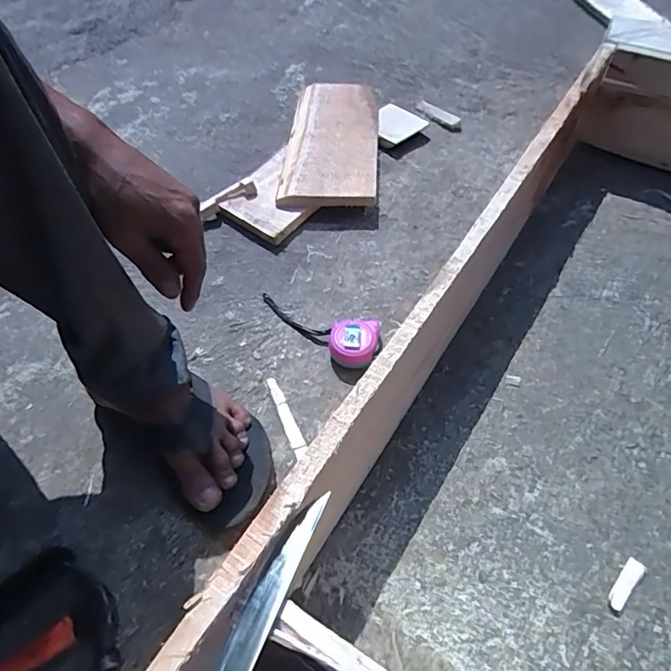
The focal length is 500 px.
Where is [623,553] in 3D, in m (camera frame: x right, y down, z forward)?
(0.271, 0.205, 0.470)

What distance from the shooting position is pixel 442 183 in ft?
2.633

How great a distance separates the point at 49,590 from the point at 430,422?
1.338 feet

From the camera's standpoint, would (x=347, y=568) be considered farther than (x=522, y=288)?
No

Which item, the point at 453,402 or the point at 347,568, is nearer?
the point at 347,568

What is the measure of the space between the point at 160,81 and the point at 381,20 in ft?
1.696

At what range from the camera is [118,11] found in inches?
47.14

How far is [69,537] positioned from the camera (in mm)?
497

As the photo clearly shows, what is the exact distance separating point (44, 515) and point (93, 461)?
0.068 meters

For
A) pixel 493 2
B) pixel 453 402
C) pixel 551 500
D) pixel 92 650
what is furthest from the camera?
pixel 493 2

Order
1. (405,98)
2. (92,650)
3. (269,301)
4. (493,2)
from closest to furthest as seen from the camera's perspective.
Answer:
(92,650) < (269,301) < (405,98) < (493,2)

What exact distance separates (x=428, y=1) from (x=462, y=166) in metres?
0.624

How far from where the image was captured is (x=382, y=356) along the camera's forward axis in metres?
0.435

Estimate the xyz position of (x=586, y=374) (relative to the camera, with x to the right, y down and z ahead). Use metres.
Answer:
(0.297, 0.046, 0.594)

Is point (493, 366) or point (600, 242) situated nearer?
point (493, 366)

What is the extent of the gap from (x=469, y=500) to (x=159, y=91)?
93.9 centimetres

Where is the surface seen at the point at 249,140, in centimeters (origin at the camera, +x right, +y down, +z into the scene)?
(-15.1, -34.4, 88.5)

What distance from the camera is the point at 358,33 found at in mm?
1083

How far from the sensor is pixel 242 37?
1.108 metres

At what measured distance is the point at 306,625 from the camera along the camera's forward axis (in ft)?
1.088

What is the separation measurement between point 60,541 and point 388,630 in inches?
13.00

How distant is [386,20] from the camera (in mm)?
1147

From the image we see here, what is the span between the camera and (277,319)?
65.5 cm
